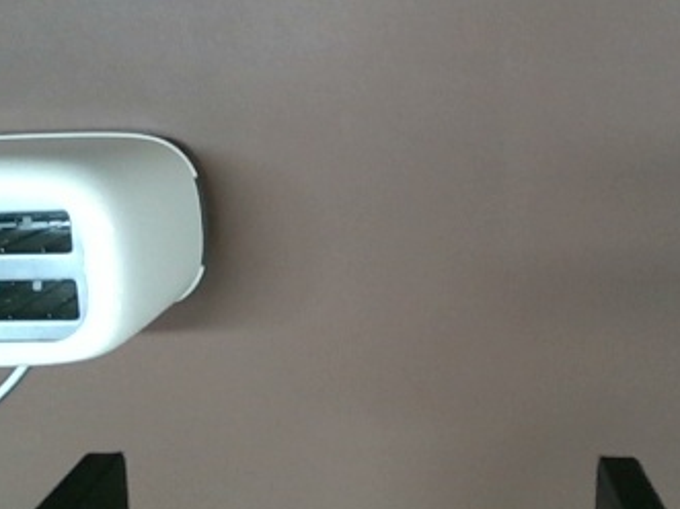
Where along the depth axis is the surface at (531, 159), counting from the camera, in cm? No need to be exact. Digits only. 59
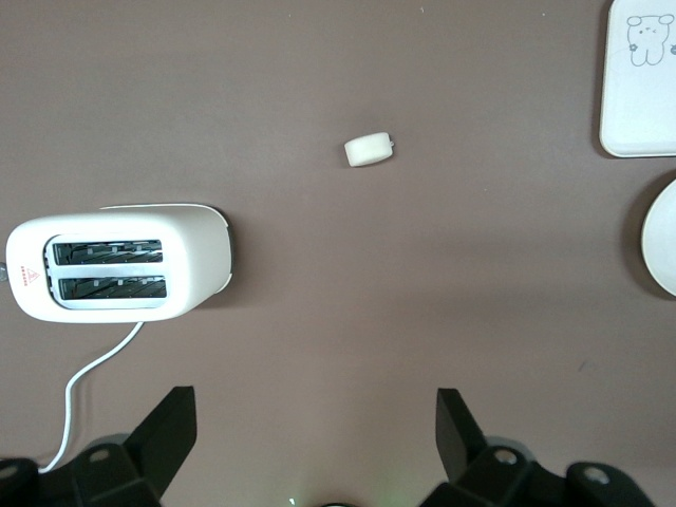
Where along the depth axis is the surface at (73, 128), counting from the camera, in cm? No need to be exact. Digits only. 60
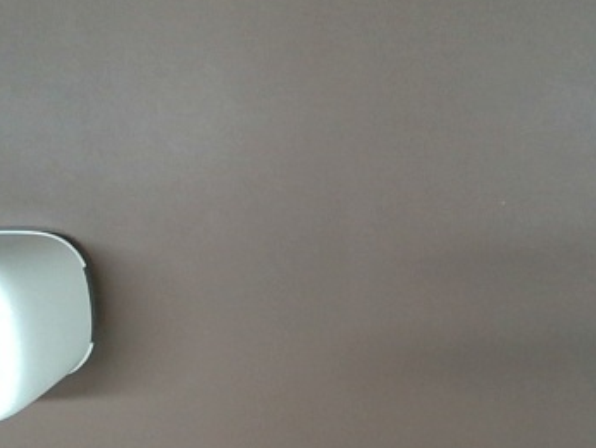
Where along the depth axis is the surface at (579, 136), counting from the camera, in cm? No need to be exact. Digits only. 60
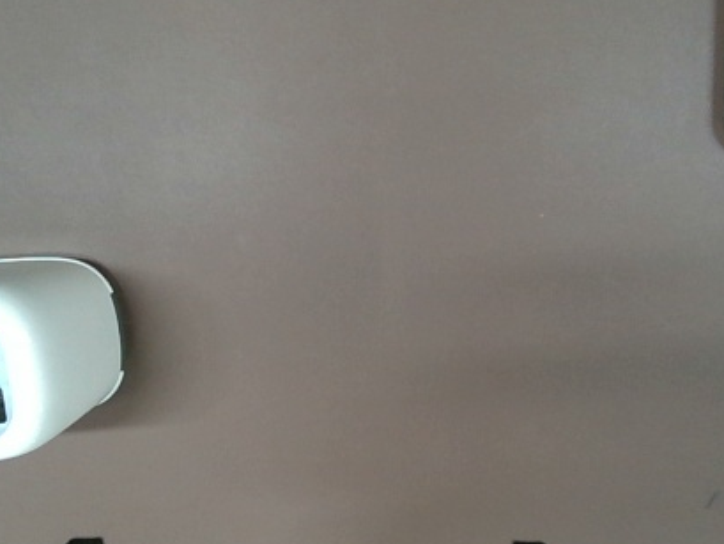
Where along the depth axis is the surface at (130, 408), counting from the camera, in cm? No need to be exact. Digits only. 62
